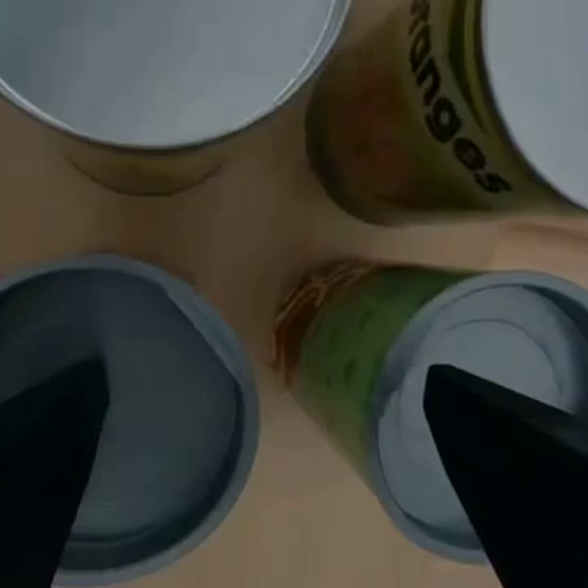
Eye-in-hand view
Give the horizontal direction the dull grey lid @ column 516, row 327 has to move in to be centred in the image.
Left
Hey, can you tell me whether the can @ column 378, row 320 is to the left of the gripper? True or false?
False
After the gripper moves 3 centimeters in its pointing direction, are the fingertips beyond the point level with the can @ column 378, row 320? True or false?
True
